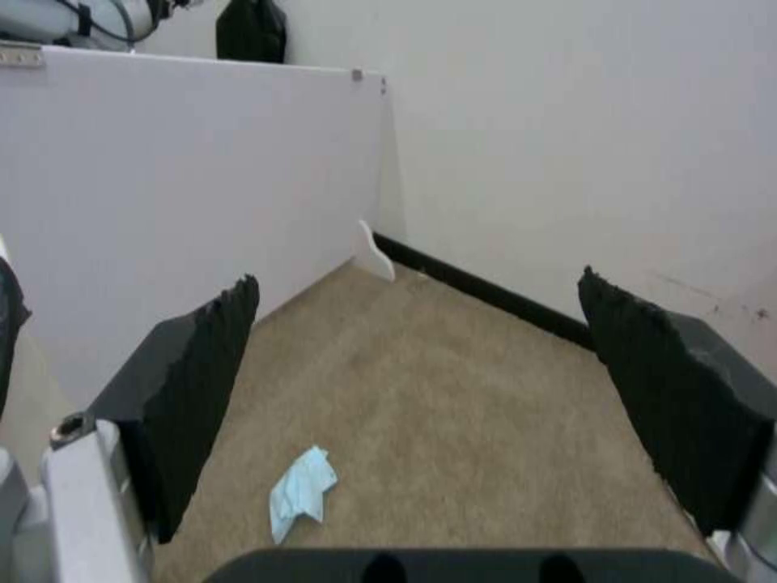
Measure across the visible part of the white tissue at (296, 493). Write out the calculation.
Physical span ≈ 7.5 cm
Edge pixels: (279, 480), (323, 514)
Span in the image = sqrt((323 - 279)^2 + (514 - 480)^2) = 56 px
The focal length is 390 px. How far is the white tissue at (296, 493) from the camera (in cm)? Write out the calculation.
Depth = focal length * physical span / span in the image = 390 * 7.5 / 56 = 52.2 cm
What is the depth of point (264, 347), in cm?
83.2
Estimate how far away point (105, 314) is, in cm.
55.0
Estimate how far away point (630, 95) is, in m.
0.873
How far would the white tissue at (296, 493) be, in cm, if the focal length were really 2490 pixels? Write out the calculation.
Depth = focal length * physical span / span in the image = 2490 * 7.5 / 56 = 333.5 cm
